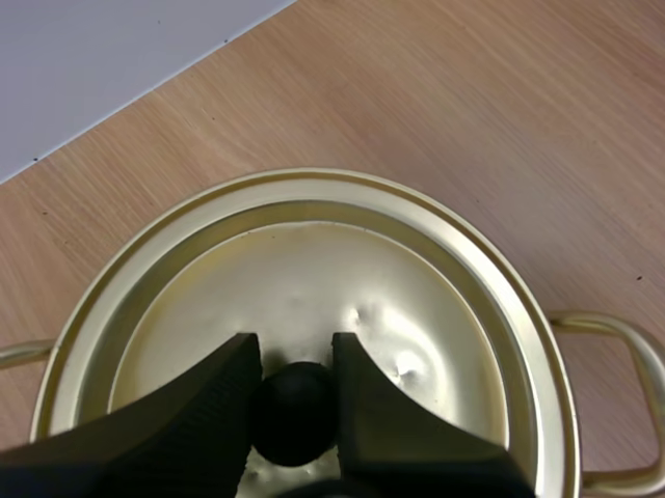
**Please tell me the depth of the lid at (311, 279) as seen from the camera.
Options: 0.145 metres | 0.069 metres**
0.145 metres

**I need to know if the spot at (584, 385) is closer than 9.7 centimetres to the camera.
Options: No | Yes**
No

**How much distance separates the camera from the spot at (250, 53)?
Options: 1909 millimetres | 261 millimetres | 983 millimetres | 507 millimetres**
261 millimetres

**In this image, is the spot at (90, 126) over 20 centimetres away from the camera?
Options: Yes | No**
Yes

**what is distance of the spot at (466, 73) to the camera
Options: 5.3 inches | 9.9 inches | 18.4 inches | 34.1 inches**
9.9 inches

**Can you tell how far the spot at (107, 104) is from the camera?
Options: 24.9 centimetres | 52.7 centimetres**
24.9 centimetres

